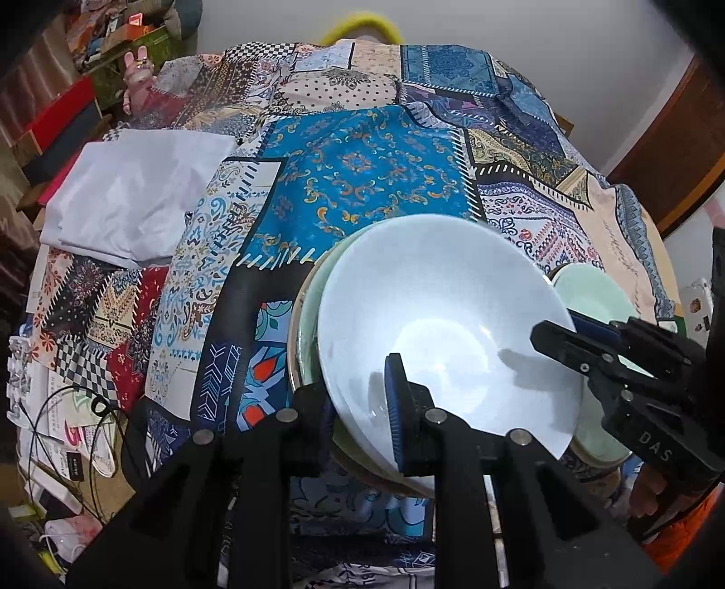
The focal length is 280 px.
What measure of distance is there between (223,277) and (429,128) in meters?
0.319

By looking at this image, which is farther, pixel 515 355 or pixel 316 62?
pixel 316 62

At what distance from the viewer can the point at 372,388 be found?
0.127 metres

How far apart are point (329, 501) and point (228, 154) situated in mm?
498

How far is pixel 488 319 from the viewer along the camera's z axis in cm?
15.9

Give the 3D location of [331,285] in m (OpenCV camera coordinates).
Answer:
(-0.013, -0.003, 0.112)

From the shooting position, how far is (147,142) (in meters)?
0.354

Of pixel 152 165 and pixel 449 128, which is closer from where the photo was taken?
pixel 449 128

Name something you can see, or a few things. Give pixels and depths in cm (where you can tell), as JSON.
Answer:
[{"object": "white bowl", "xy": [444, 317], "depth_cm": 15.8}, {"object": "folded white cloth", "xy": [132, 199], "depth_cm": 34.9}, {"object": "green bowl", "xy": [311, 317]}]

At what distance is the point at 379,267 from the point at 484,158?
0.886ft

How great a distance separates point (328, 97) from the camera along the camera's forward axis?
1.368ft

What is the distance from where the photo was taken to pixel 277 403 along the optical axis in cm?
15.3

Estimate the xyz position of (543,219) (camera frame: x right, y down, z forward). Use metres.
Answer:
(0.195, -0.079, 0.249)

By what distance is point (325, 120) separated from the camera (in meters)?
0.284

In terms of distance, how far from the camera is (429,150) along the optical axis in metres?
0.295

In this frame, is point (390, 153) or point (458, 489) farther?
point (390, 153)

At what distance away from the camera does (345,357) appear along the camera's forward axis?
0.119 meters

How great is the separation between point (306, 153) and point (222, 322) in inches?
6.94
